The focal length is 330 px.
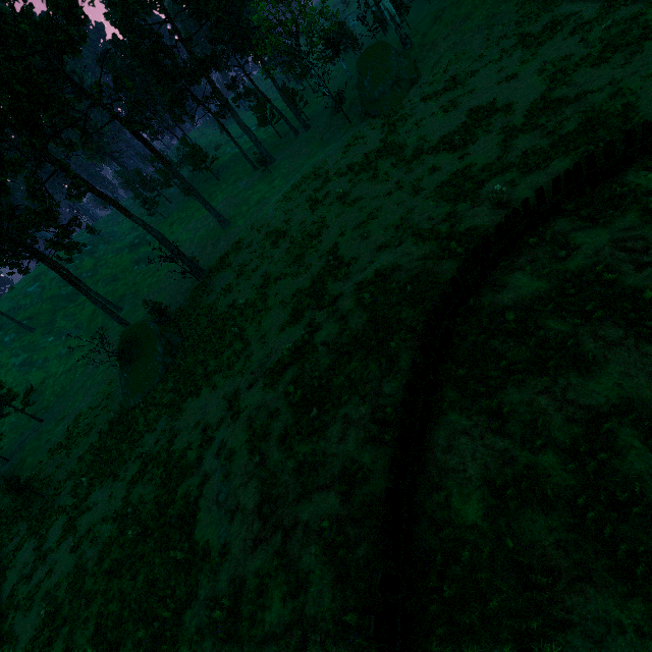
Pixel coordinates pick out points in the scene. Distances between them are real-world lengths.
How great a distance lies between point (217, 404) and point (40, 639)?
11.6 metres

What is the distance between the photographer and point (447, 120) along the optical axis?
22969 millimetres

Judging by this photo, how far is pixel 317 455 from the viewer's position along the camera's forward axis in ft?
30.6

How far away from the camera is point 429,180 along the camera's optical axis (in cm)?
1894

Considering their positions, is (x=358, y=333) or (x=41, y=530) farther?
(x=41, y=530)

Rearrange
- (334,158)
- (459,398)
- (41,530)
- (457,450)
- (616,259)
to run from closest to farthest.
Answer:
1. (457,450)
2. (459,398)
3. (616,259)
4. (41,530)
5. (334,158)

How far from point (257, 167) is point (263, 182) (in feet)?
30.1

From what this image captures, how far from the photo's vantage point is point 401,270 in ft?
42.5

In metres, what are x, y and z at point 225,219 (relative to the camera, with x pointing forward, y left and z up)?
(43.16, 13.28, 14.09)

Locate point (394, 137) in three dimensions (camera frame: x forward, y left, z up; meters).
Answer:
(26.53, -5.60, 15.38)

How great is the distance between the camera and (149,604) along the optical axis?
36.9 ft

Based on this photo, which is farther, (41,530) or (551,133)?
(41,530)

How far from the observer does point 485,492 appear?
259 inches

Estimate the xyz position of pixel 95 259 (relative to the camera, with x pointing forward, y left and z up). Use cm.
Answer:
(6500, 4601, 1330)

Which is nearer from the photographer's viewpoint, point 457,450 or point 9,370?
point 457,450

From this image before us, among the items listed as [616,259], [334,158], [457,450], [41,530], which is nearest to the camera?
[457,450]

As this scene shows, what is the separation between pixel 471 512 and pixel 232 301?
22.8 metres

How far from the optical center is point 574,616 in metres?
5.11

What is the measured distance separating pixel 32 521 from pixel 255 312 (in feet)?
71.1

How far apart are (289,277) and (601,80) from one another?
60.1 ft

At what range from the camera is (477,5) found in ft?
96.0

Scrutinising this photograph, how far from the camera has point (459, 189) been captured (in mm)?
16062

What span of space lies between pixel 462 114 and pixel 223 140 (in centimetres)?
6733
